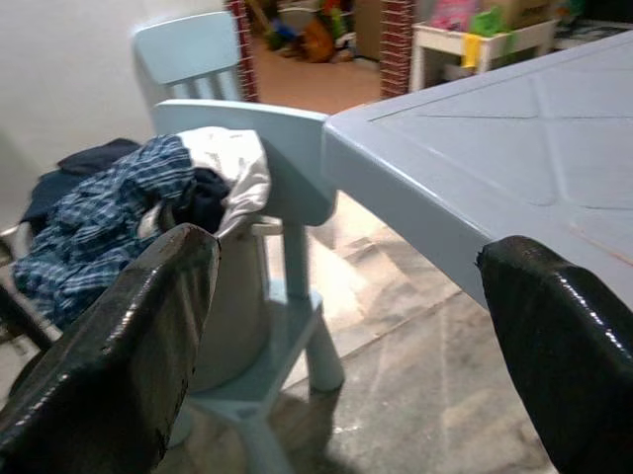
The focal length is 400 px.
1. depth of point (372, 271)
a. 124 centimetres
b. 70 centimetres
a
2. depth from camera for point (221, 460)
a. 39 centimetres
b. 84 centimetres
b
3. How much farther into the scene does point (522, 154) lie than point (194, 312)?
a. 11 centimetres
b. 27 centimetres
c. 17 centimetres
c
